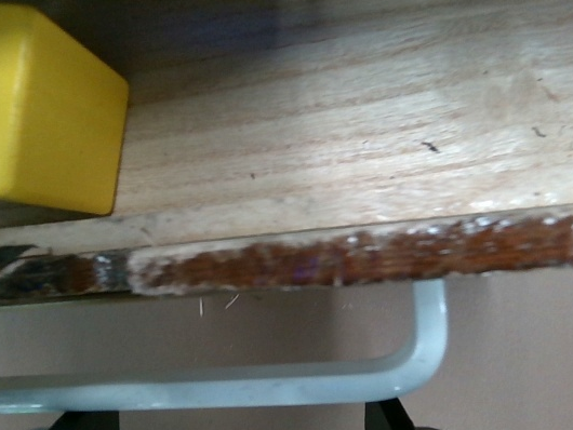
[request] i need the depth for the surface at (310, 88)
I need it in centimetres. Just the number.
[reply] 13.2
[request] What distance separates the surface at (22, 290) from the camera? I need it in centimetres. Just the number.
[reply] 9.6
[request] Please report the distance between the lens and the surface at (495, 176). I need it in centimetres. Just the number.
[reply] 11.3
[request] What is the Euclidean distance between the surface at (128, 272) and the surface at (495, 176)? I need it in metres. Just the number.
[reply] 0.097
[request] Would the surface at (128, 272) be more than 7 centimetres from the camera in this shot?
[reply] Yes
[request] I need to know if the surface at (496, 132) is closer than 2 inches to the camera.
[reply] No
